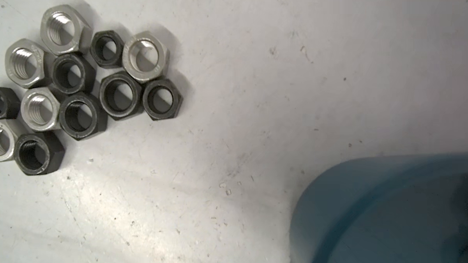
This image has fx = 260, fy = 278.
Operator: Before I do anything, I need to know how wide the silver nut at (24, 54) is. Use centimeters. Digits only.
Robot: 2.3
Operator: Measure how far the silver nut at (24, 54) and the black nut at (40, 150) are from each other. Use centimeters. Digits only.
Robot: 5.3
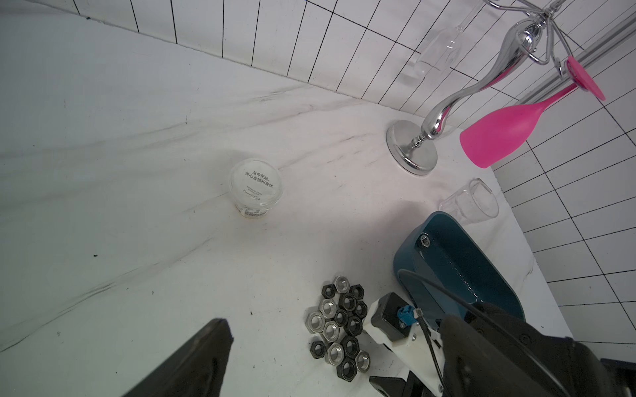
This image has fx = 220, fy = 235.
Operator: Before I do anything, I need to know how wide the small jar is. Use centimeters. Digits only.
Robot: 6.8
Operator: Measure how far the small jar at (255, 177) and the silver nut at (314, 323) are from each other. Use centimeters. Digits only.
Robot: 20.3
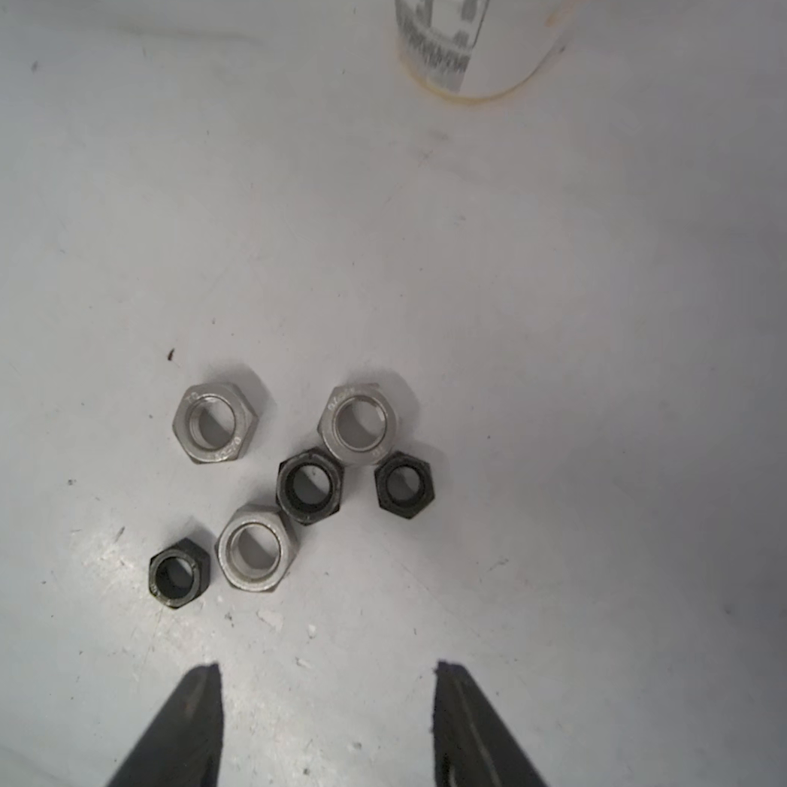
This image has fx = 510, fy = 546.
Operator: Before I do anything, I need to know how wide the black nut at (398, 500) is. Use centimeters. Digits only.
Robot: 1.7
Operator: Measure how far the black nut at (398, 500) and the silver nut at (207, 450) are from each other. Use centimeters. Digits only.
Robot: 6.2
